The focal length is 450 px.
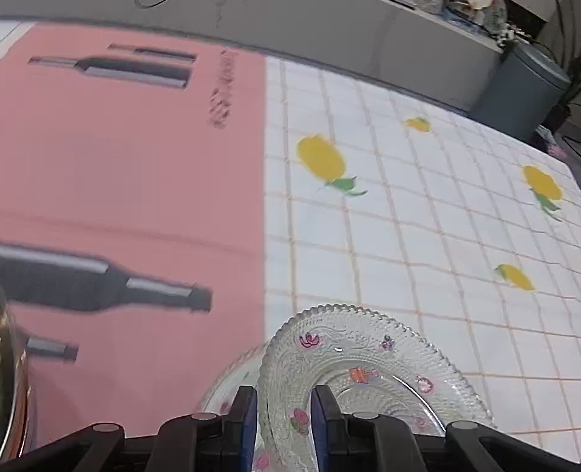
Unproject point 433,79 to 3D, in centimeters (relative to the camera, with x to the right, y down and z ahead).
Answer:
(54.4, -61.0, 161.4)

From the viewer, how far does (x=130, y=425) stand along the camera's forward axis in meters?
0.217

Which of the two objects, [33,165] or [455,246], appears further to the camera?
[455,246]

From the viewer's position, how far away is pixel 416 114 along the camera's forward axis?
22.48 inches

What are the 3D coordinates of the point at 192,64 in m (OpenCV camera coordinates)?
(-0.107, -0.193, 0.473)

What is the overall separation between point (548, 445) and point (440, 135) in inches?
15.54

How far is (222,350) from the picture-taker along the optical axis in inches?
10.46

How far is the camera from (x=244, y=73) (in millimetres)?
493

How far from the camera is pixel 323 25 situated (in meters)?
1.450

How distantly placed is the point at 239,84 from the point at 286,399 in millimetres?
387

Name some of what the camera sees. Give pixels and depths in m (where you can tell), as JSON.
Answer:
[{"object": "lemon-print tablecloth", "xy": [440, 225], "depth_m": 0.423}, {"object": "clear patterned glass plate", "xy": [373, 364]}, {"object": "pink mat", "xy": [94, 176], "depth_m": 0.325}]

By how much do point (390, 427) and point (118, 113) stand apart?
0.372 m

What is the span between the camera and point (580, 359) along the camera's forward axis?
368 mm

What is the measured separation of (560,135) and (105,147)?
2416 mm

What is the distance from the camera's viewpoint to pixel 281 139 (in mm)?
427

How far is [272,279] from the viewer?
31.4 cm

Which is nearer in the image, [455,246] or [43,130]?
[43,130]

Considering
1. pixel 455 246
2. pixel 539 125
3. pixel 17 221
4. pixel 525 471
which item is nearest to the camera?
pixel 525 471
